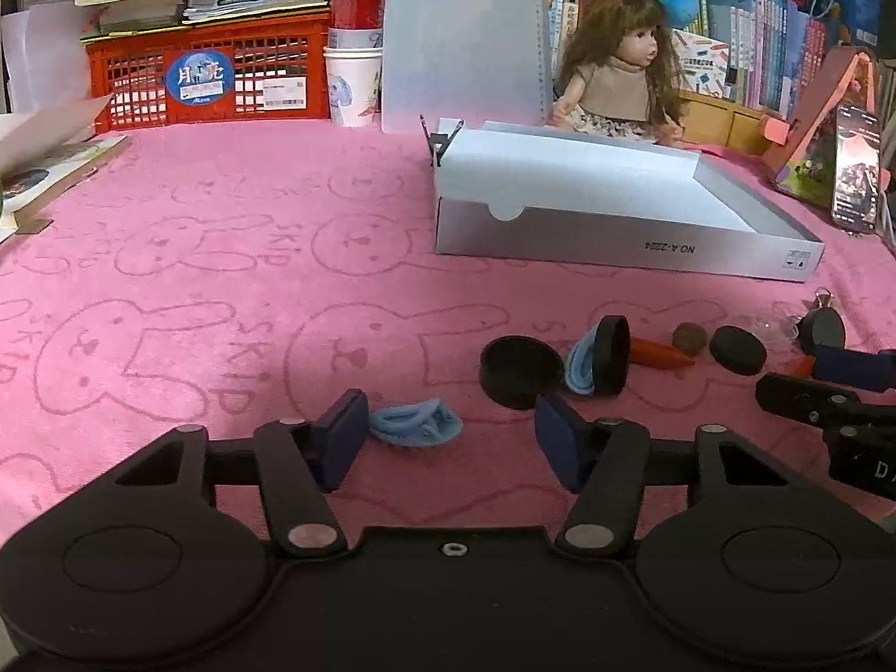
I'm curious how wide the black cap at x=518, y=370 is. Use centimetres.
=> 3 centimetres
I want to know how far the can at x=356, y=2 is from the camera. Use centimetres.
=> 47 centimetres
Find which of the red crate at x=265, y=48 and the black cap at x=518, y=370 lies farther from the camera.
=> the red crate
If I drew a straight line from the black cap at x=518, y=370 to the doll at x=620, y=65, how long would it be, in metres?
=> 0.53 metres
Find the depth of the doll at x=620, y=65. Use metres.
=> 0.55 metres
